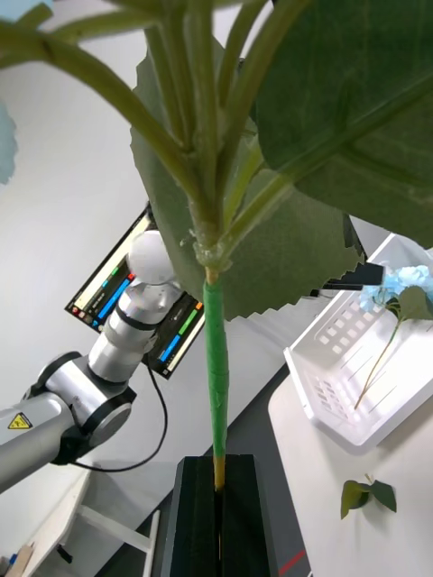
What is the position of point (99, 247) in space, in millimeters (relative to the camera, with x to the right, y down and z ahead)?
(-708, -267, 2234)

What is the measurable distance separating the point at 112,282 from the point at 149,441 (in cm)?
148.3

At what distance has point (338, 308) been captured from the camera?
77.4 centimetres

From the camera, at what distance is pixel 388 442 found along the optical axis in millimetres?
580

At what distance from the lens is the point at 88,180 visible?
2.13m

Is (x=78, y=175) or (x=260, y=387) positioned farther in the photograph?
(x=260, y=387)

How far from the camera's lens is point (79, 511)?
258.6 cm

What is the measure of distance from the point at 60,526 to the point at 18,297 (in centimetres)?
153.4

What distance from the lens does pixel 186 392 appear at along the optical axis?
2.60m

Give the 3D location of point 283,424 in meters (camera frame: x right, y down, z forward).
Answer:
(0.175, 0.328, 0.862)

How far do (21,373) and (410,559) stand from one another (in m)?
2.53

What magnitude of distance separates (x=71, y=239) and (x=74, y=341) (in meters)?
0.69

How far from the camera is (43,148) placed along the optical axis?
2.07 m

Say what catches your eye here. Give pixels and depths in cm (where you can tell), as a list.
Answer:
- blue flower (401,282): 65.4 cm
- long thin stem (214,378)

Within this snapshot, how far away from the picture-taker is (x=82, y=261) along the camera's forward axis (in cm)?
224.8

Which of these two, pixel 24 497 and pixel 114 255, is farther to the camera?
pixel 24 497

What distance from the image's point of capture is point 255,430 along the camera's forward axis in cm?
239.5

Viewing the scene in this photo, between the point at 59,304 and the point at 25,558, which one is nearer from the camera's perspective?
the point at 59,304
